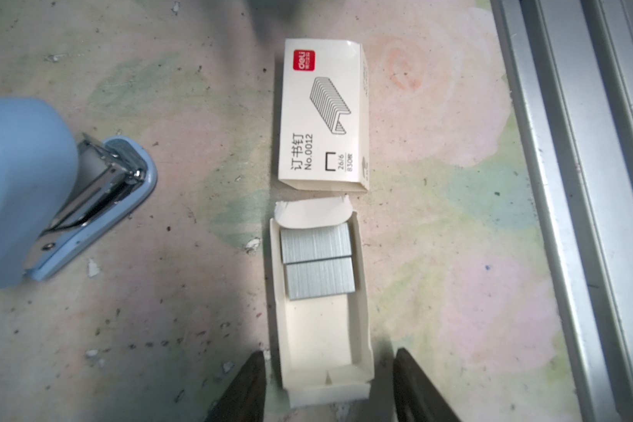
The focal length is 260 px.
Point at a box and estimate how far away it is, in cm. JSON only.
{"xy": [327, 361], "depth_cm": 9.9}
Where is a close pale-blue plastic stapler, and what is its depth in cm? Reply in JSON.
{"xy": [51, 189], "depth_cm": 7.5}
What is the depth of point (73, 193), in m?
0.090
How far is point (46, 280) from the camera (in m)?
0.102
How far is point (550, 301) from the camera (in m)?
0.104
